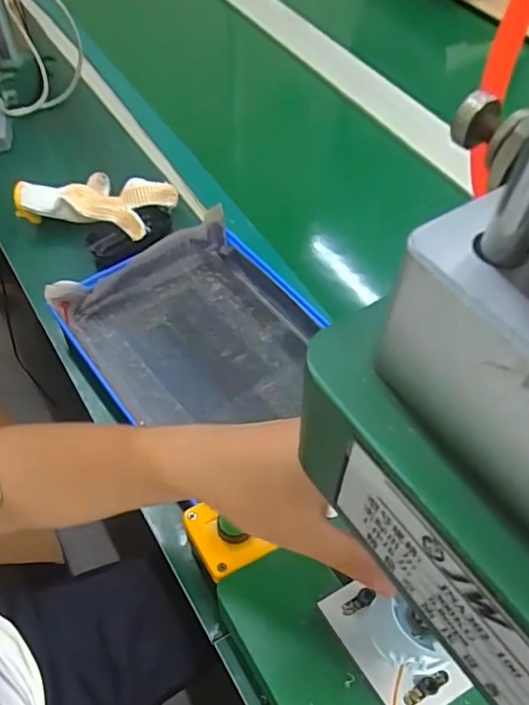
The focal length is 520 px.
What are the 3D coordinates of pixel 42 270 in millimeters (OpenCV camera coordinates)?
(-307, -90, 734)

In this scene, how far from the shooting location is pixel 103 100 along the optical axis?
0.981 m

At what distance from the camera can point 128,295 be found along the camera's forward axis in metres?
0.651

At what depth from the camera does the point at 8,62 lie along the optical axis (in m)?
0.941

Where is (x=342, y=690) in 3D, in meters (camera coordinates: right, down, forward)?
(0.053, 0.234, 0.308)

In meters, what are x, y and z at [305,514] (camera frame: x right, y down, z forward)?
(0.020, 0.087, 0.253)

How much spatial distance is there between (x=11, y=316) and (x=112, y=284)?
45.15 inches

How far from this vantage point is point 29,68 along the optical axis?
96.3 centimetres

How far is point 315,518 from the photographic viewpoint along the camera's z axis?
25.3 centimetres

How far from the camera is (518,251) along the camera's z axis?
10.2 centimetres

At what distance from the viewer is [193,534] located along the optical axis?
395mm

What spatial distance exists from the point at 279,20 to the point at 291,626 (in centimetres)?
111.3

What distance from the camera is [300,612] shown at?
346 mm

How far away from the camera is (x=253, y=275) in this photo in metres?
0.672
